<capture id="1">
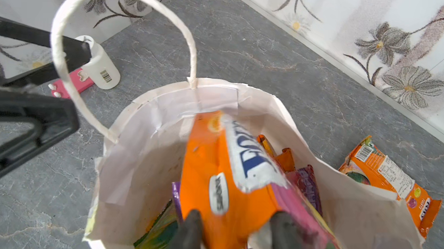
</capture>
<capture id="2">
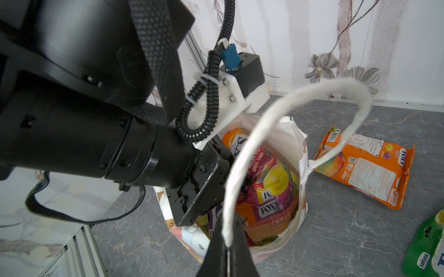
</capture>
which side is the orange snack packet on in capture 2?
Right
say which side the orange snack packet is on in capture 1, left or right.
Right
